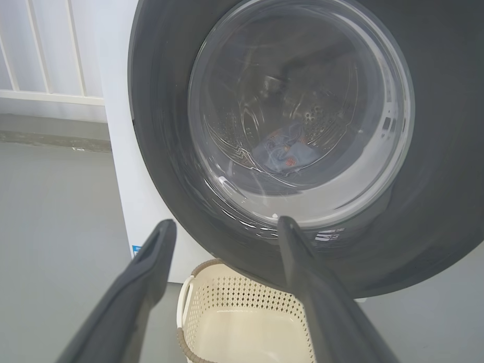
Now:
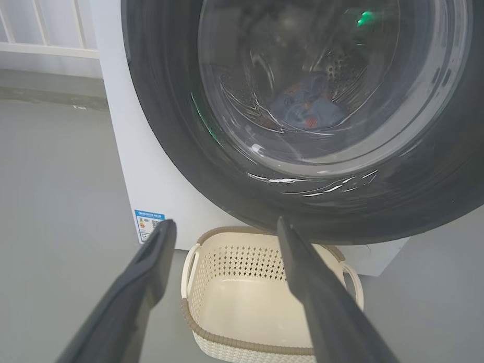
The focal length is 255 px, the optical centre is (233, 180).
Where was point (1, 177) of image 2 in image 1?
[1, 217]
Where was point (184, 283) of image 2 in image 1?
[180, 314]
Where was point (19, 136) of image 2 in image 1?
[19, 177]
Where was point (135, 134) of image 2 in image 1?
[134, 176]
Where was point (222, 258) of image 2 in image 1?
[215, 289]
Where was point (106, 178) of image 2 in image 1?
[103, 215]
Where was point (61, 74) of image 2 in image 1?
[61, 118]
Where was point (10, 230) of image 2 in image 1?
[10, 269]
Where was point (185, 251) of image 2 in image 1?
[179, 283]
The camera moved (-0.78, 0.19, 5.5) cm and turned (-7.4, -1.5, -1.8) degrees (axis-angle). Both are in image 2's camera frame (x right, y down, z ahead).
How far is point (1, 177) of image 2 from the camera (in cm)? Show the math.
In image 1: (1, 217)
Lens distortion: too large to triangulate
Depth by eye ≈ 74.9 cm
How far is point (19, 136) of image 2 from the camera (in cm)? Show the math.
In image 1: (19, 177)
Lens distortion: too large to triangulate
Depth by eye ≈ 90.6 cm
